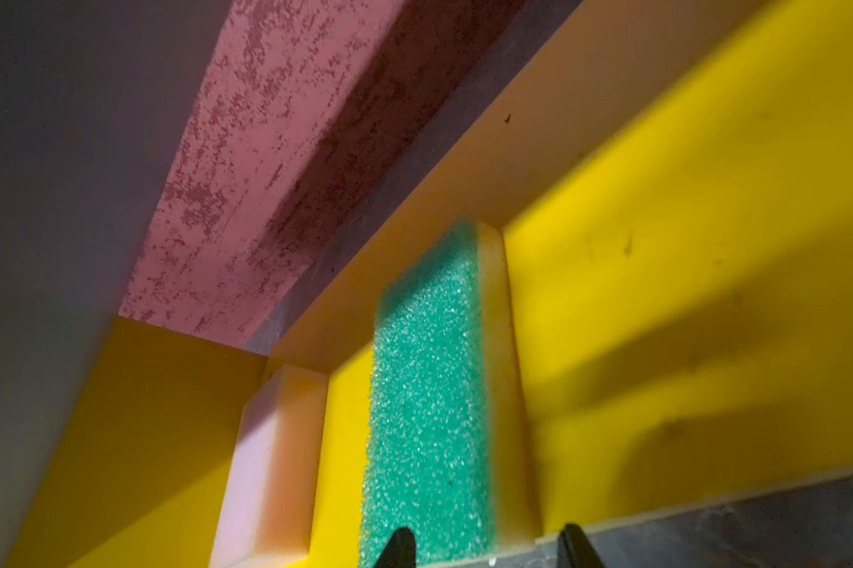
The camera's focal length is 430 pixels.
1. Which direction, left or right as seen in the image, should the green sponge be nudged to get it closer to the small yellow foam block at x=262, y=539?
left
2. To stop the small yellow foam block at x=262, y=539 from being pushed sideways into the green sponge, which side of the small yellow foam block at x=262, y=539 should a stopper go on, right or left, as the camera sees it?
right
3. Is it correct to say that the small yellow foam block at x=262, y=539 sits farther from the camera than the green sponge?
yes
